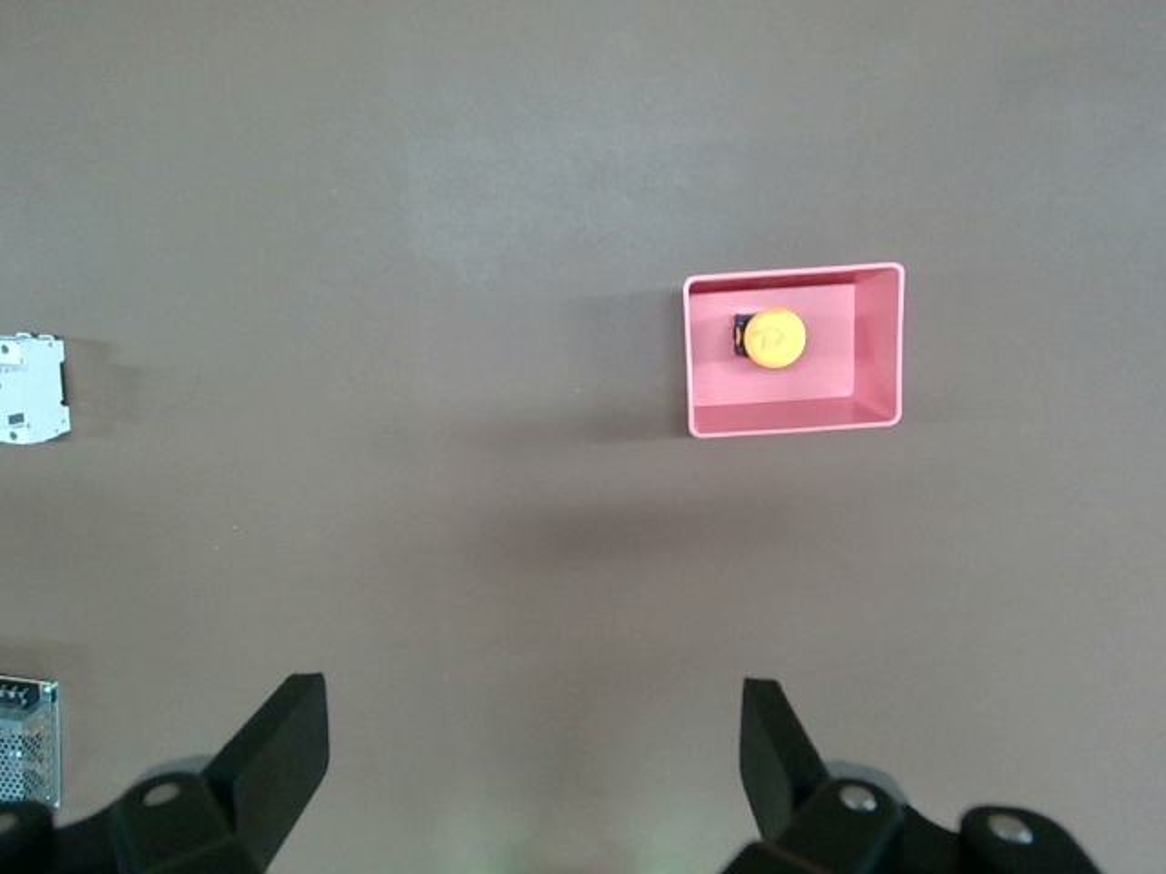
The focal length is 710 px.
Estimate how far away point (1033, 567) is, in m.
0.570
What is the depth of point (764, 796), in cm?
12.8
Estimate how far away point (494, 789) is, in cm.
62.4
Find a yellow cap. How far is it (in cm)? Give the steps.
Location: (775, 332)
Edge pixels: (744, 338), (806, 338)
Apparent span = 806 - 744 = 62 px
Actual span ≈ 4.0 cm
Distance = focal length · actual span / apparent span = 710 · 4.0 / 62 = 45.8 cm
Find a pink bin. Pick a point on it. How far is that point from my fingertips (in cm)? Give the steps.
Where the fingertips would meet: pixel (541, 696), depth ≈ 16.4 cm
Pink bin: pixel (844, 383), depth ≈ 54.2 cm
Forward = object depth - fingertip depth = 54.2 - 16.4 = 37.8 cm
Right of the fingertips ≈ 20.8 cm
Down from the fingertips ≈ -10.3 cm
Distance = √(forward² + right² + down²) = √(37.8² + 20.8² + (-10.3)²) = 44.4 cm
